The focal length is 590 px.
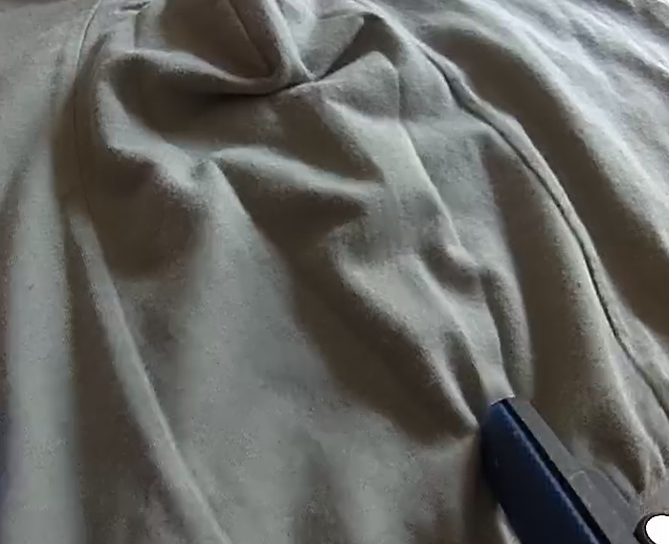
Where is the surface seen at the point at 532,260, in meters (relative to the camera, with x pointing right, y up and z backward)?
(0.051, 0.003, -0.148)

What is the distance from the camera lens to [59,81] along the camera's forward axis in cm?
16.5

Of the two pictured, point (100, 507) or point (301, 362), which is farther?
point (301, 362)

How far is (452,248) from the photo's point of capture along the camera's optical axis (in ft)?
0.476

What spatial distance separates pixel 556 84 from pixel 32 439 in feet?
0.600

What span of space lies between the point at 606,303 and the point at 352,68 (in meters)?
0.097

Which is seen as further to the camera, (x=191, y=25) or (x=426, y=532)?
(x=191, y=25)

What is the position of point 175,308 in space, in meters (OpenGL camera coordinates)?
(-0.034, -0.008, -0.125)

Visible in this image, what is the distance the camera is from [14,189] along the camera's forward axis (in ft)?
0.462

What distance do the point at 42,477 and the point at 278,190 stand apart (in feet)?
0.278

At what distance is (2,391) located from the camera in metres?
0.108

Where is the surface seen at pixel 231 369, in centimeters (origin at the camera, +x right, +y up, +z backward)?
(-2.1, -2.0, -12.2)

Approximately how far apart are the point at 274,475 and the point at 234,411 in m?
0.015

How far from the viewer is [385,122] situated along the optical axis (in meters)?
0.164

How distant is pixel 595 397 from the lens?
4.96 inches

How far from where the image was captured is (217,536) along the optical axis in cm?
10.0

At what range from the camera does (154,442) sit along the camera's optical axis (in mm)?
108

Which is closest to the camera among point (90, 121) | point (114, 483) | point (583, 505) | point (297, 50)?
point (583, 505)

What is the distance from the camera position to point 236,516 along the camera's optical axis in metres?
0.104

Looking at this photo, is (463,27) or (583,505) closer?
(583,505)

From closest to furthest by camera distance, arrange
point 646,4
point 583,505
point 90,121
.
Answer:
1. point 583,505
2. point 90,121
3. point 646,4

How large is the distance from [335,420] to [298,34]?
11.9 centimetres

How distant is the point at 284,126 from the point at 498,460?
0.326 feet
